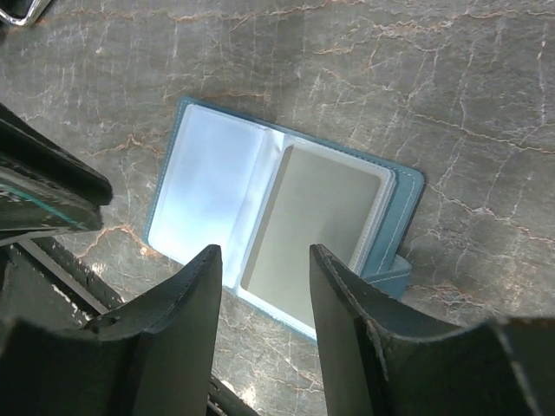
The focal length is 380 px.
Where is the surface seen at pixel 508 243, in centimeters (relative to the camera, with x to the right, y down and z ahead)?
(10.0, 1.5, 16.4)

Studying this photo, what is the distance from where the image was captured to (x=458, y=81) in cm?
17.3

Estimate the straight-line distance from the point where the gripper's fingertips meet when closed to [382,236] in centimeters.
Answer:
6.4

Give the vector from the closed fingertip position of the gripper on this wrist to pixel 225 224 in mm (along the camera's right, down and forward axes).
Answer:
(-26, -8, 71)

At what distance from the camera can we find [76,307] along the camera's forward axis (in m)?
0.300

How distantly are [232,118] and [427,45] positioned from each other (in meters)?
0.108

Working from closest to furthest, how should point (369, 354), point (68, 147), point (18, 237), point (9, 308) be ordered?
1. point (369, 354)
2. point (18, 237)
3. point (68, 147)
4. point (9, 308)

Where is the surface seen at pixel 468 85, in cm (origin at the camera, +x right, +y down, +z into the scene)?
(8.7, -5.6, 17.1)

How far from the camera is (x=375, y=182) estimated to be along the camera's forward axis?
184 mm

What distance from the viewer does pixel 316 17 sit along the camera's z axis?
0.204 m

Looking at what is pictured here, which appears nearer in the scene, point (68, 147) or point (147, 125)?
point (147, 125)

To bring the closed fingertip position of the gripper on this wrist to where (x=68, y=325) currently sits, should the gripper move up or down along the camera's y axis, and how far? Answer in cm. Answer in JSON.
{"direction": "down", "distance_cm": 8.0}

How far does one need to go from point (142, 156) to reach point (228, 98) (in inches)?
3.18

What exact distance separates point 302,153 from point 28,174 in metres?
0.125

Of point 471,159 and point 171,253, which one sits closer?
point 471,159

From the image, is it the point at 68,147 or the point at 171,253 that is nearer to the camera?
the point at 171,253

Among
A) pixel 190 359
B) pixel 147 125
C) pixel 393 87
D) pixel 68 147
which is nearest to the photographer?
pixel 190 359

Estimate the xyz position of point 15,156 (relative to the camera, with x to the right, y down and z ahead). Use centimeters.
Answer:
(-10.9, -2.2, 15.2)

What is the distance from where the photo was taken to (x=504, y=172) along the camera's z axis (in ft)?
0.540

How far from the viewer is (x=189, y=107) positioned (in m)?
0.230

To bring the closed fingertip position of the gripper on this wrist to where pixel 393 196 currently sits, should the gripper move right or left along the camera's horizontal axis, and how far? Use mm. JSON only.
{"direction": "right", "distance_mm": 60}

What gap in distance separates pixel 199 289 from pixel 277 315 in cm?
11.4

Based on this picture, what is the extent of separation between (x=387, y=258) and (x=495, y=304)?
4.9 cm

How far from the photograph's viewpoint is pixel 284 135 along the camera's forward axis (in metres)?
0.205

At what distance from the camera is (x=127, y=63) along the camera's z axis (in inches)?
10.72

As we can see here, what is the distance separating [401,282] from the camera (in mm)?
181

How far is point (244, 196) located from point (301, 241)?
4.2 centimetres
